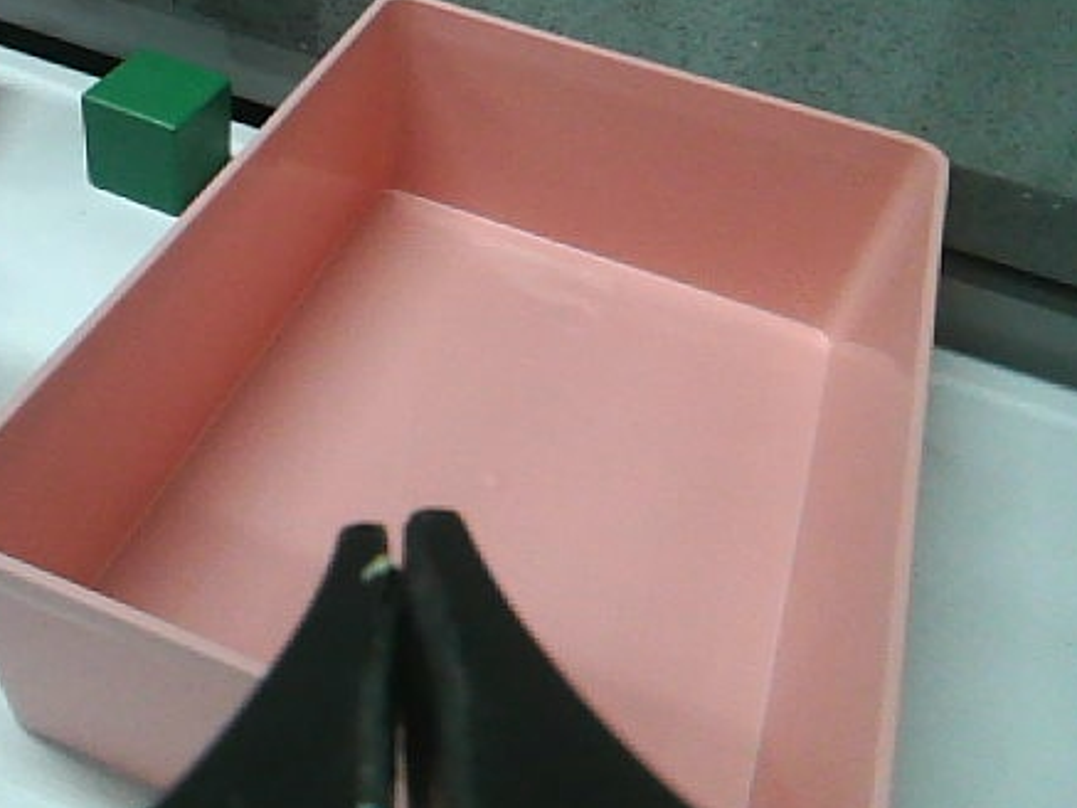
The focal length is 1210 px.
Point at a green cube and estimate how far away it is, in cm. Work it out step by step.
Pixel: (158, 117)
Edge pixels: (130, 199), (179, 60)
Size in pixels = √((179 - 130)² + (199 - 60)²) = 147 px
Physical size ≈ 6.8 cm
Depth = focal length · physical size / size in pixels = 1210 · 6.8 / 147 = 56.0 cm
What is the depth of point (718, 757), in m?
0.379
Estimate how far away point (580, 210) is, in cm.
54.7
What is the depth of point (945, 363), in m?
0.537
